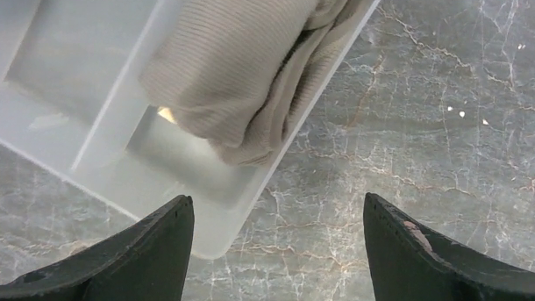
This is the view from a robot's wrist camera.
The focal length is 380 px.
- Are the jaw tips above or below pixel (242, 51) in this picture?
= below
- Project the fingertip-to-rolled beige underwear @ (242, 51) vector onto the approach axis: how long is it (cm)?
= 4.3
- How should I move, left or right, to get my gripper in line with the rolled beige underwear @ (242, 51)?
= left
